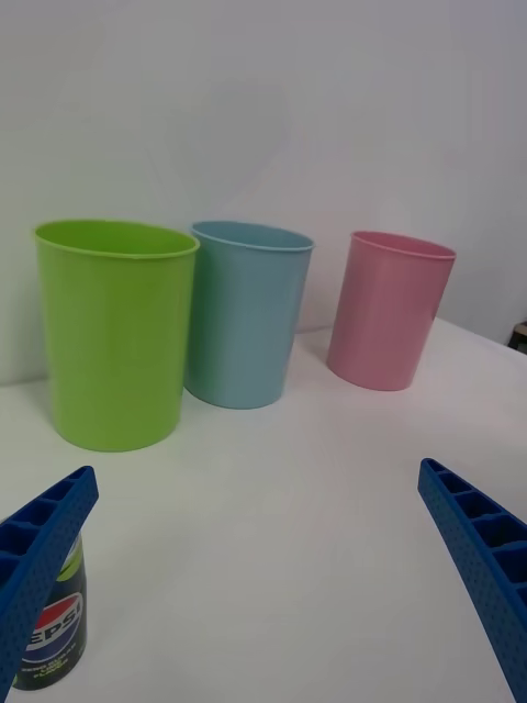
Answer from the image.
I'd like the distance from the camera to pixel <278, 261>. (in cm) ~49.8 centimetres
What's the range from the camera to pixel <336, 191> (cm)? ~72.7 centimetres
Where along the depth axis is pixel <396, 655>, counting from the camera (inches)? ~12.2 inches
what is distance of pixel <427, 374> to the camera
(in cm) ~77.2 centimetres
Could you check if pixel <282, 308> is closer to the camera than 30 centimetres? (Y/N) N
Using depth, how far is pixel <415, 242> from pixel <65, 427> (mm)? ~596 millimetres
